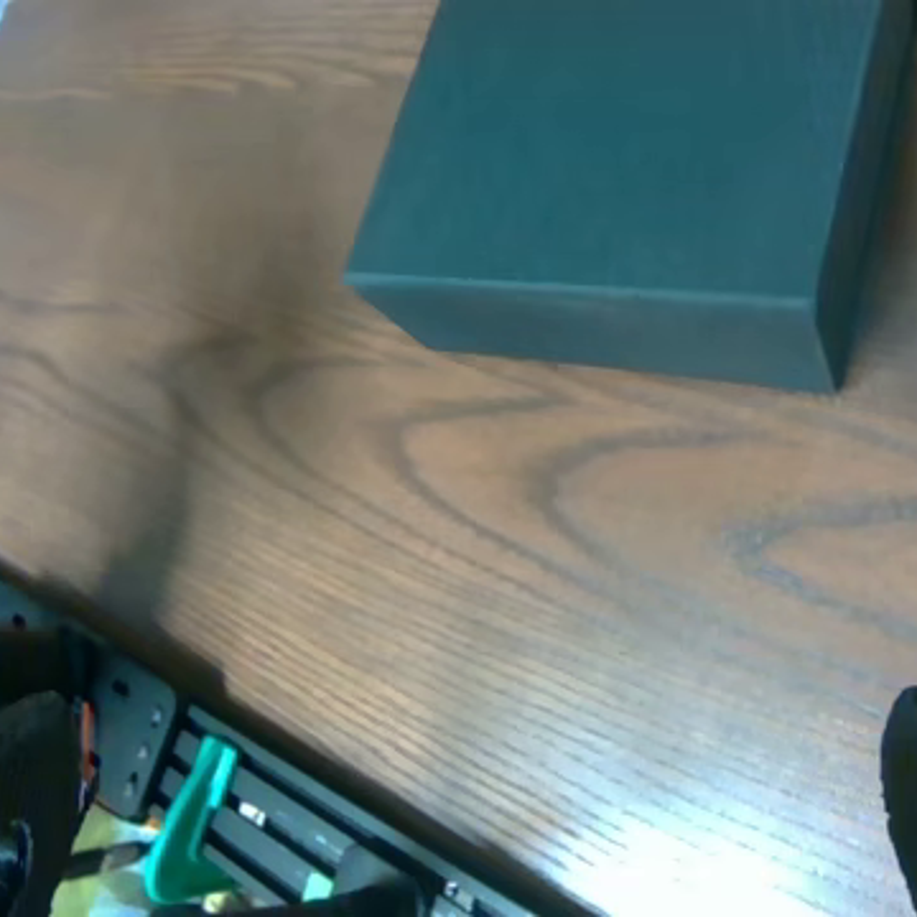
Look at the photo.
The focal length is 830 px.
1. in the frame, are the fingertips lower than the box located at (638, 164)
yes
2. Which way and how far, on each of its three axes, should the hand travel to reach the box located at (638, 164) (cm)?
right 6.2 cm, up 4.1 cm and forward 25.7 cm
